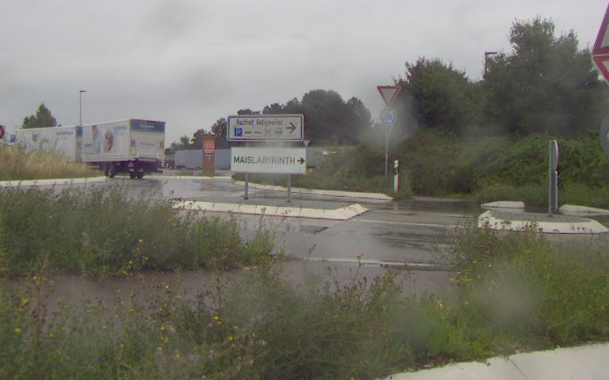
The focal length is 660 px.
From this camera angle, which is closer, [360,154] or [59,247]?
[59,247]

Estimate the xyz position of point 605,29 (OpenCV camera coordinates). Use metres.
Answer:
(2.98, -1.57, 7.24)

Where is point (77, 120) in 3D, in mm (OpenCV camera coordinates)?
(-16426, -4766, 45989)

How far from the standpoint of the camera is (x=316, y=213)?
46.6ft

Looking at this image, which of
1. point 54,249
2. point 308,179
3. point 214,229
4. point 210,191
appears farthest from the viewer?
point 308,179

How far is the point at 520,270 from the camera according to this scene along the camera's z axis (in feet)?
17.7

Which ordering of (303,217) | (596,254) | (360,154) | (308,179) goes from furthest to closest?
(360,154)
(308,179)
(303,217)
(596,254)

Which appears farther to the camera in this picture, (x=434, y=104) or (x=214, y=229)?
(x=434, y=104)

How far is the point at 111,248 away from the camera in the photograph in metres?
6.70

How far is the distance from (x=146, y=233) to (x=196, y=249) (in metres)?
0.67

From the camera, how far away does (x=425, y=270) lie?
788 cm

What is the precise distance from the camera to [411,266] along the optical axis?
804 cm

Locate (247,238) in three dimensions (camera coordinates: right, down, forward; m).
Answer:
(-0.69, 0.56, 8.02)

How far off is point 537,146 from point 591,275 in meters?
21.3

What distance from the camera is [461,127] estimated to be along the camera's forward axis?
3711 cm

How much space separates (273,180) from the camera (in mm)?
27534

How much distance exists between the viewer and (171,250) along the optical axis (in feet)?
23.2

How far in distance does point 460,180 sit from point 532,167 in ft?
9.45

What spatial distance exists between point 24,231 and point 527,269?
176 inches

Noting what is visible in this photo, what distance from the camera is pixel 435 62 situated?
43.2 m

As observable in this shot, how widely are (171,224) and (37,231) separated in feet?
4.66

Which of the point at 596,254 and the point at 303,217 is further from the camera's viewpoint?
the point at 303,217

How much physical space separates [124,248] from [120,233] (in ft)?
0.51
